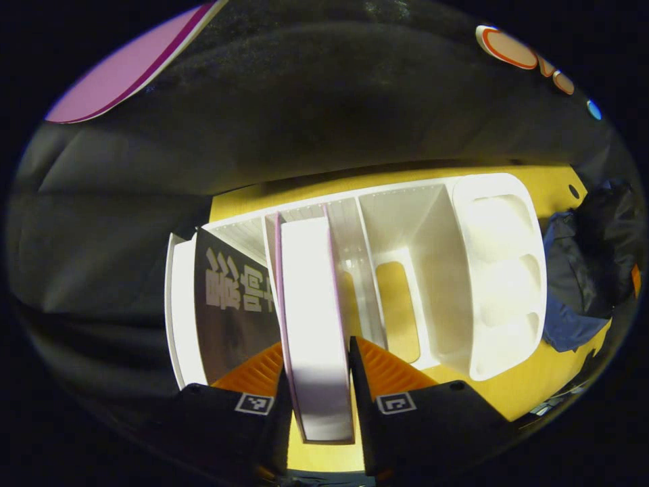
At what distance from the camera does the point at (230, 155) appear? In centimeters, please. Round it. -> 20 cm
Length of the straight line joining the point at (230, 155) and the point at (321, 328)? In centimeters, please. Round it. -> 21 cm
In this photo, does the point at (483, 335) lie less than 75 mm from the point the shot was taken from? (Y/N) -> N
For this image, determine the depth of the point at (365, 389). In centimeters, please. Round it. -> 8 cm
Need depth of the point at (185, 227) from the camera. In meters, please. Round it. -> 0.37 m
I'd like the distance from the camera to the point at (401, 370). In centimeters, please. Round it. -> 9 cm
